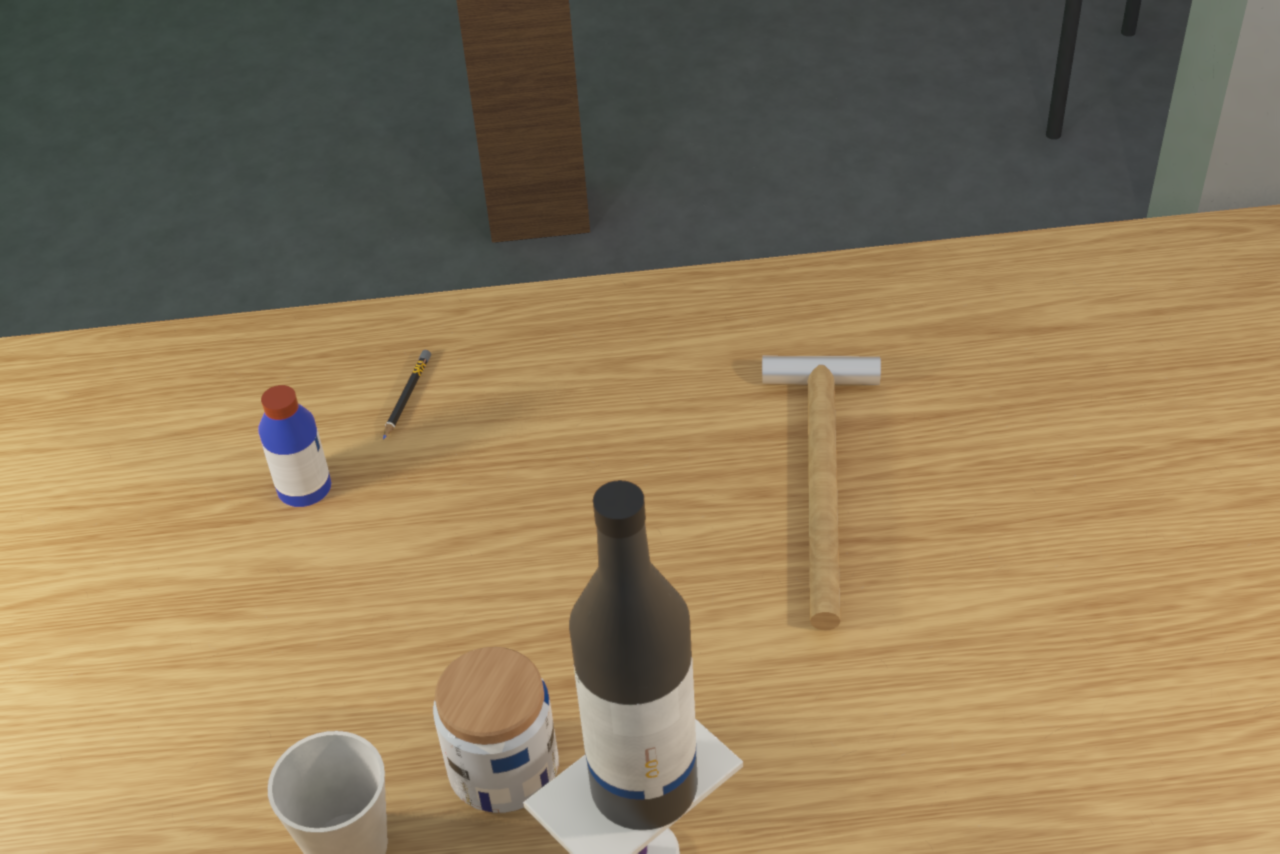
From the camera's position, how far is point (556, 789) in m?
1.192

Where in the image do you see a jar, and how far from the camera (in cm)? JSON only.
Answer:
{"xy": [495, 728], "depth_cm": 122.6}

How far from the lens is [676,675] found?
105.6 centimetres

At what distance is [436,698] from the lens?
49.13 inches

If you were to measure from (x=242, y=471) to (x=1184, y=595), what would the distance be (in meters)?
0.840

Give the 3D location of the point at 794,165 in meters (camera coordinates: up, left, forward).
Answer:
(0.479, -0.283, 3.100)

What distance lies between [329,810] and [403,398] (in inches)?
17.66

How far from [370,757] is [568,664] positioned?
21.0 centimetres

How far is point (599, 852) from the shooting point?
115.6 centimetres

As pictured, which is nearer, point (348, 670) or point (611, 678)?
point (611, 678)

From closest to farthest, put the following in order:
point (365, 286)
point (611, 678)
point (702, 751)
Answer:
point (611, 678)
point (702, 751)
point (365, 286)

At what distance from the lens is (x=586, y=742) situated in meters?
1.128

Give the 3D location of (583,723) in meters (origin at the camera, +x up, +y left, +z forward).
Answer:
(-0.195, 0.037, 1.114)

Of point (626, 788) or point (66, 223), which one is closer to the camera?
point (626, 788)

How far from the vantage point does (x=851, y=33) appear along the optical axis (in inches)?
133.34

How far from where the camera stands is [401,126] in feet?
10.646

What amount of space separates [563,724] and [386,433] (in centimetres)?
36.8

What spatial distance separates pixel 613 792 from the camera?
1140 millimetres
